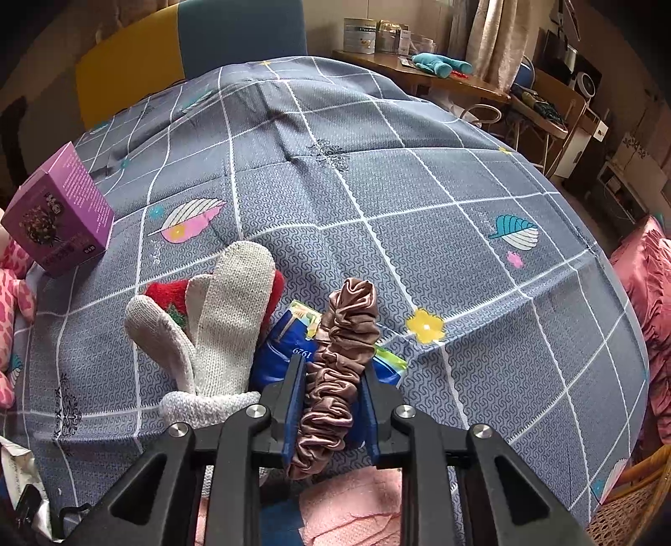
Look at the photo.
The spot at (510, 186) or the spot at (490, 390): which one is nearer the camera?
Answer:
Should be the spot at (490, 390).
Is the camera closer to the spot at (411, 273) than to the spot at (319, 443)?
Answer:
no
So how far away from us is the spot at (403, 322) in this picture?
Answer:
It's about 16 cm away.
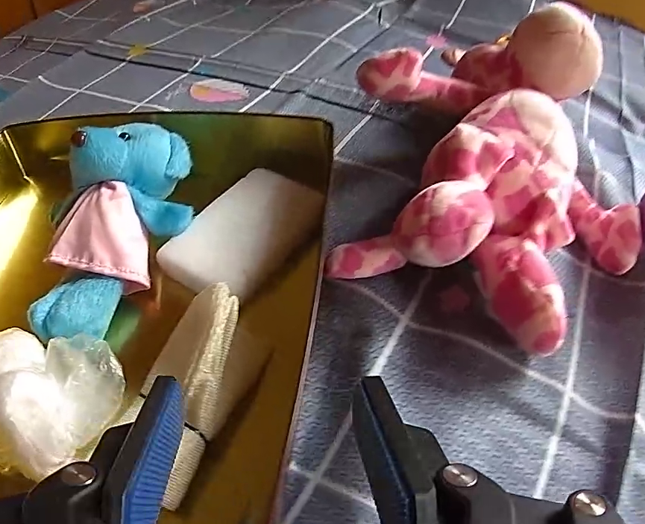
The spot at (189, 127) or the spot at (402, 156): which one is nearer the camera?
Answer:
Should be the spot at (189, 127).
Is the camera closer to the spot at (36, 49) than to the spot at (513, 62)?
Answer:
no
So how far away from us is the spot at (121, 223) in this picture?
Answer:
It's about 24 cm away.
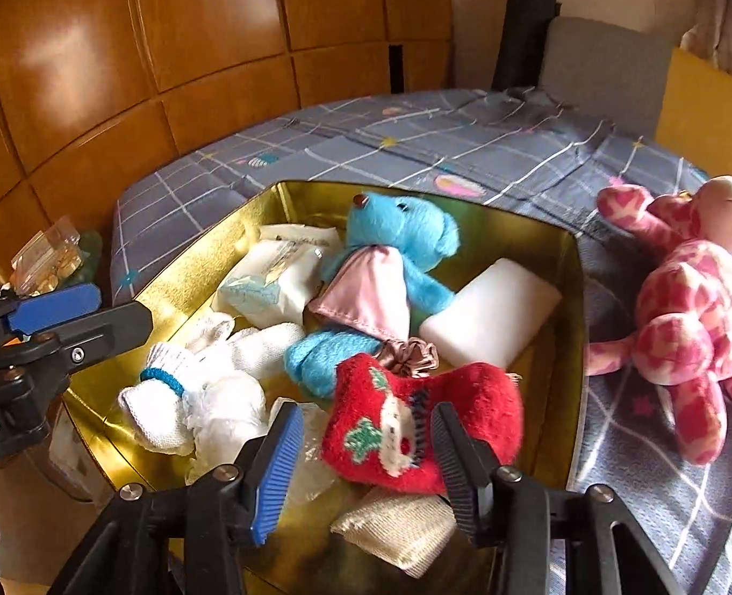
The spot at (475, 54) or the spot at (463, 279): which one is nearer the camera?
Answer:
Should be the spot at (463, 279).
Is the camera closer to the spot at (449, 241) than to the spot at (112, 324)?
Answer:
no
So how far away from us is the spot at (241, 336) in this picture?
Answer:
It's about 21 cm away.
